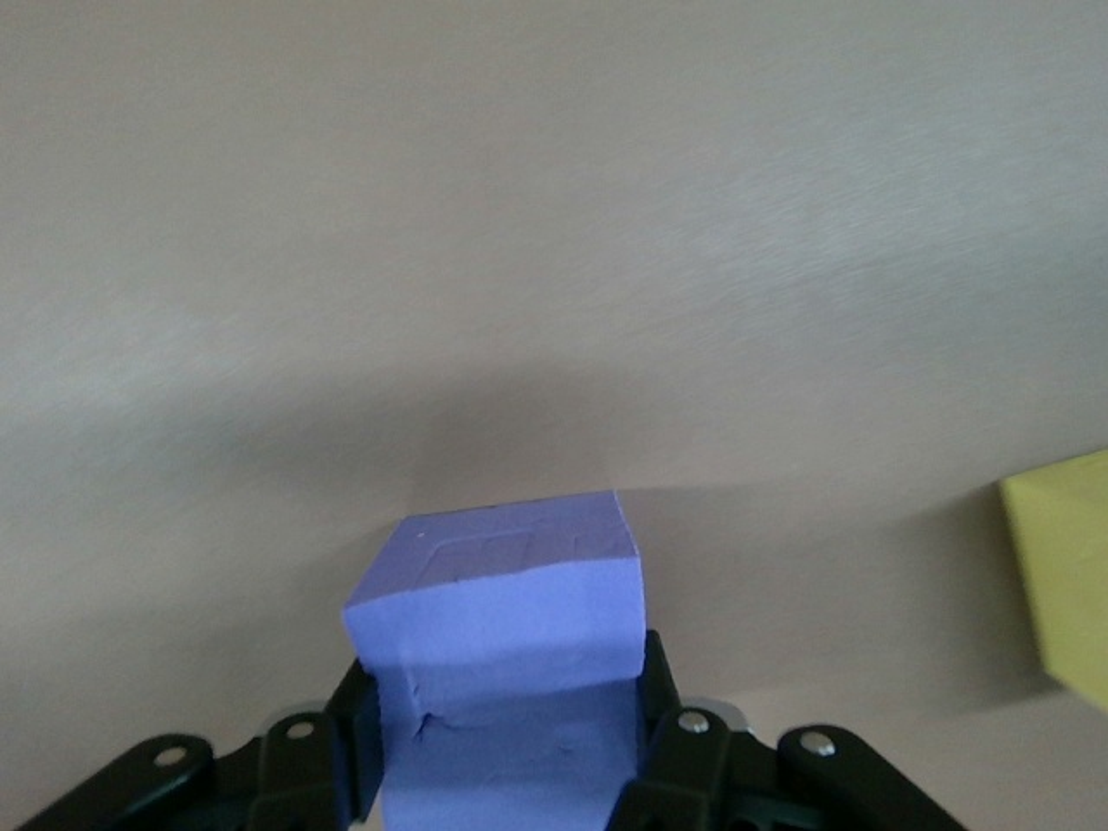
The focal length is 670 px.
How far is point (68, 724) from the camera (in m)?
0.196
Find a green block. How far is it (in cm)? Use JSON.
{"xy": [1056, 502], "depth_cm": 16.3}
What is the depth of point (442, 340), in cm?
18.3
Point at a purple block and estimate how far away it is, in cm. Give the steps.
Location: (497, 618)
Endpoints: (381, 688), (641, 654)
Size in the image = √((641 − 381)² + (688 − 654)²) = 262 px
Actual size ≈ 5.1 cm
Distance from the camera = focal length × actual size ÷ size in the image = 670 × 5.1 ÷ 262 = 13.0 cm
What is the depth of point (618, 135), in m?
0.176
